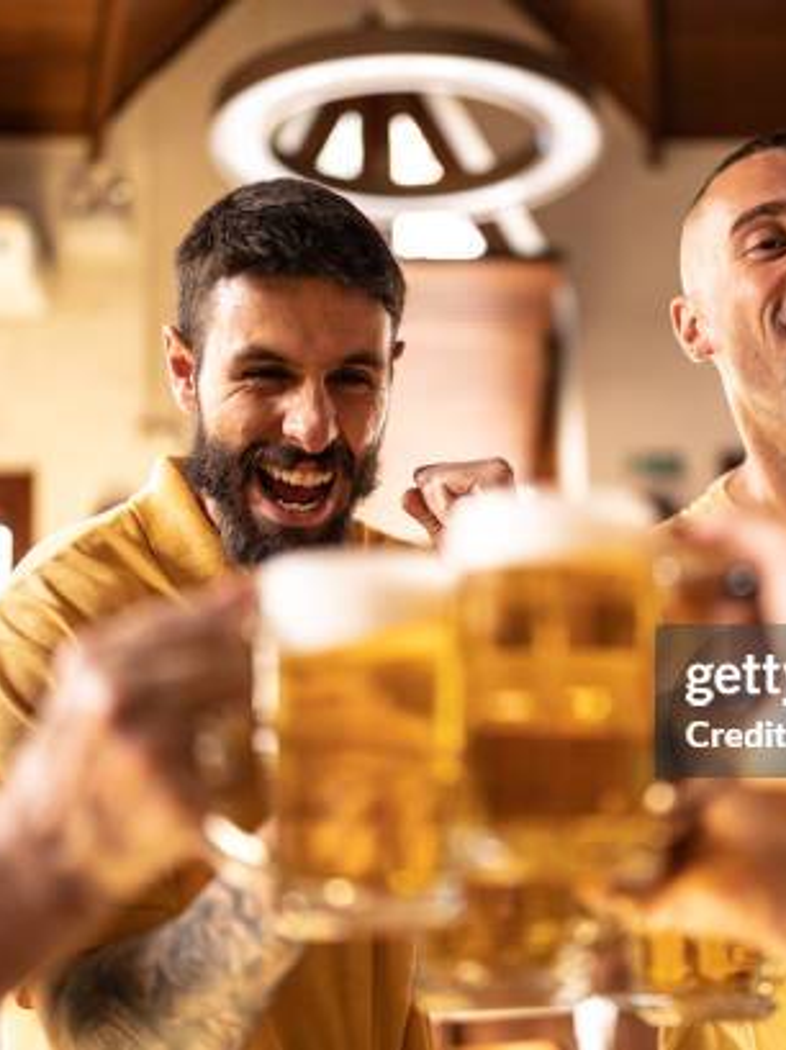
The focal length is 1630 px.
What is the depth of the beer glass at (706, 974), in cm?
83.3
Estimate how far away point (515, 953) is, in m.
0.695
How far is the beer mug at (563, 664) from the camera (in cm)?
63.2
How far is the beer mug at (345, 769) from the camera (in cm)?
61.3
